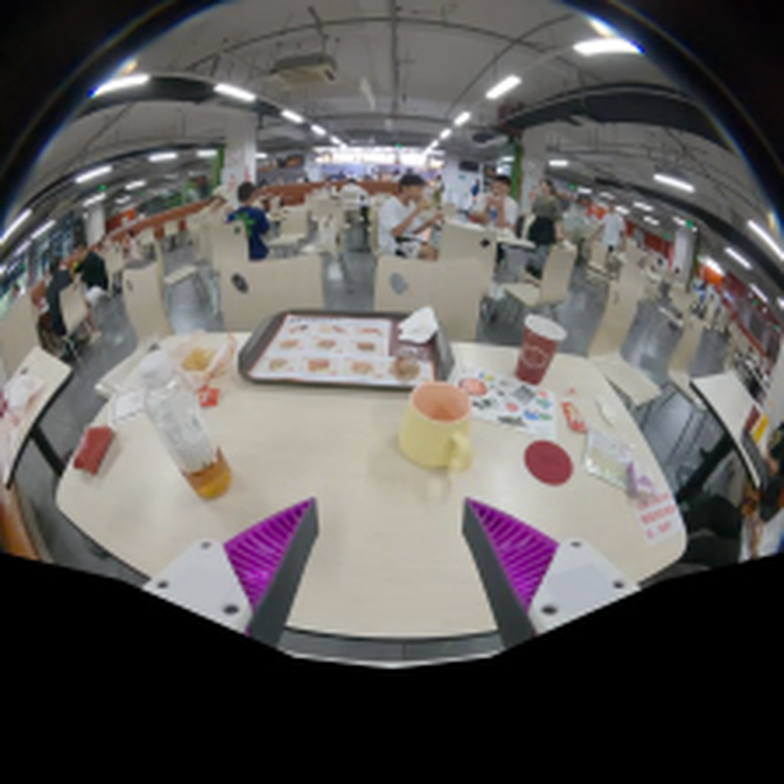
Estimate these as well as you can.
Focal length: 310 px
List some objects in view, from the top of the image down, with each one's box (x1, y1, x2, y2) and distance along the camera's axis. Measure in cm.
1. beige chair: [266, 206, 308, 252]; 306.3 cm
2. beige chair: [504, 245, 578, 318]; 181.5 cm
3. beige chair: [374, 256, 486, 343]; 92.2 cm
4. beige chair: [220, 256, 326, 332]; 86.5 cm
5. beige chair: [588, 284, 662, 413]; 123.0 cm
6. brown serving tray: [238, 308, 455, 392]; 61.9 cm
7. crumpled white napkin: [399, 308, 438, 343]; 70.2 cm
8. red paper cup: [518, 315, 567, 385]; 53.1 cm
9. sticker sheet: [252, 315, 434, 388]; 63.6 cm
10. food wrapper: [172, 332, 238, 392]; 65.2 cm
11. clear plastic bottle: [140, 350, 231, 500]; 25.6 cm
12. sticker sheet: [455, 368, 556, 441]; 55.0 cm
13. yellow mug: [399, 382, 472, 472]; 37.4 cm
14. red packet: [200, 388, 220, 410]; 49.7 cm
15. red packet: [560, 402, 588, 434]; 52.6 cm
16. red round coaster: [525, 441, 574, 486]; 43.8 cm

